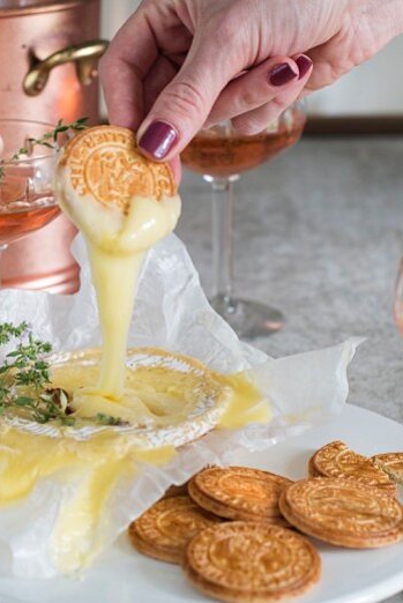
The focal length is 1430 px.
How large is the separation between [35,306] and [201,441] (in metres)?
0.27

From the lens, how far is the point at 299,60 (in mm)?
1352

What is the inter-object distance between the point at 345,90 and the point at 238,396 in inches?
48.2

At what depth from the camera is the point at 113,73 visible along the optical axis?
1360mm

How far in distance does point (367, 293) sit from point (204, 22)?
0.50 meters

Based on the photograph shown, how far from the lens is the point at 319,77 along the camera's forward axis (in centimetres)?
145

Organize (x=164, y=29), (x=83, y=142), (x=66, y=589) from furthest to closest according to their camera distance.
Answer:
(x=164, y=29) > (x=83, y=142) > (x=66, y=589)

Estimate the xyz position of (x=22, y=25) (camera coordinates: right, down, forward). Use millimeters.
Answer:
(-189, -292, 1505)

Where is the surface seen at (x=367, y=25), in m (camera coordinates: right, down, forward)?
(0.16, -0.26, 1.37)

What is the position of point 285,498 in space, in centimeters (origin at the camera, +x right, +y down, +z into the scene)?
(6, 14, 104)

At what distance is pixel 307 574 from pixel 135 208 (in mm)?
336

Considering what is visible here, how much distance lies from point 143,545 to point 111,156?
12.7 inches

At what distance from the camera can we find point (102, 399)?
1.16 meters

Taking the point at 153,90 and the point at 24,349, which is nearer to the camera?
the point at 24,349

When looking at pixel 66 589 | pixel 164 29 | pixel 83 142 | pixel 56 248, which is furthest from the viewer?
pixel 56 248

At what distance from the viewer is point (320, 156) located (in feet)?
7.42

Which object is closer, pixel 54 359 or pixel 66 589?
pixel 66 589

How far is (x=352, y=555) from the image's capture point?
1.02m

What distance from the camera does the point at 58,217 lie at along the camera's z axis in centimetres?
158

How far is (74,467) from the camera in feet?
3.42

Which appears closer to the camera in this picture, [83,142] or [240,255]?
[83,142]

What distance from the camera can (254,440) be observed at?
3.74 ft

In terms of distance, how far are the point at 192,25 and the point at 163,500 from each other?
1.59ft
